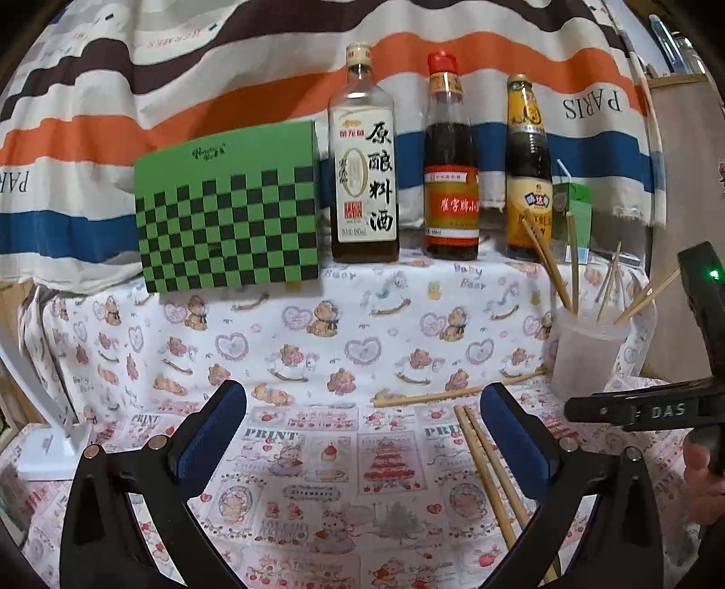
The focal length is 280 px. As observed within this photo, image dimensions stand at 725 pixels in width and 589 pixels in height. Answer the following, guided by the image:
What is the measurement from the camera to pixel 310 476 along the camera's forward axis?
0.192 m

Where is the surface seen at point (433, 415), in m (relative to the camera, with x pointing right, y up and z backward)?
(0.075, -0.117, -0.265)

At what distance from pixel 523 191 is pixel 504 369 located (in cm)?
21.4

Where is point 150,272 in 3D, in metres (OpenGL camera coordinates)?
(-0.198, 0.029, -0.206)

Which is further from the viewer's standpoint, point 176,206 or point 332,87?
point 332,87

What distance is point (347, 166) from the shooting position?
0.807 feet

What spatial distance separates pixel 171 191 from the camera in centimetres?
18.5

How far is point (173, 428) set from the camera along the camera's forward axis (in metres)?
0.226

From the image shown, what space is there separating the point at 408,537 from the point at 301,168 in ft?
0.910

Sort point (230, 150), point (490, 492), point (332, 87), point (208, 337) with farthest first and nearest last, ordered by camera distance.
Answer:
point (332, 87)
point (208, 337)
point (230, 150)
point (490, 492)

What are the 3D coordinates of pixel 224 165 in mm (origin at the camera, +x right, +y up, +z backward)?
(-110, 110, -185)

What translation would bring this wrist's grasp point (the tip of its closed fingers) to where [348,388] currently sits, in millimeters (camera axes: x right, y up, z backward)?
(-13, -56, -156)

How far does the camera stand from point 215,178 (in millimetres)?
187

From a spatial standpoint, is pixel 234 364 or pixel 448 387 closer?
pixel 234 364

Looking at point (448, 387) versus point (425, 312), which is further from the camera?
point (448, 387)

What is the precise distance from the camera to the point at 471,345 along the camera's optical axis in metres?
0.286

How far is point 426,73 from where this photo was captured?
0.785ft

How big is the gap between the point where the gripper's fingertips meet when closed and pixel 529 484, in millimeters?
90

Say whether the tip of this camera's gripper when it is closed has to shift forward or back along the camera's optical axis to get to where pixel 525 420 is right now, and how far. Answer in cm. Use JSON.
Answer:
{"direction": "back", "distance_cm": 5.7}

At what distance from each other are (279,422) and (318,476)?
83 mm

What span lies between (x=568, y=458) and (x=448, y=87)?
33.6 cm

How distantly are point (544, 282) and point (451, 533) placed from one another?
0.889ft

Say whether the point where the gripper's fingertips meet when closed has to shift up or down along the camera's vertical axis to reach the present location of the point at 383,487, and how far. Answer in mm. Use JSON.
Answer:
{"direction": "down", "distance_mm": 109}

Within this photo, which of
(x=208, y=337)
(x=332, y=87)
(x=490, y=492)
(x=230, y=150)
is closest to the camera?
(x=490, y=492)

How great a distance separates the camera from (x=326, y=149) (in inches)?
12.23

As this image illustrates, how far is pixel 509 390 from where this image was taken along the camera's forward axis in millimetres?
290
